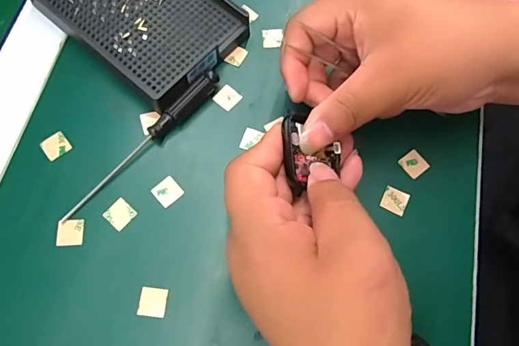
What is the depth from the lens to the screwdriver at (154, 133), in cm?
26.7
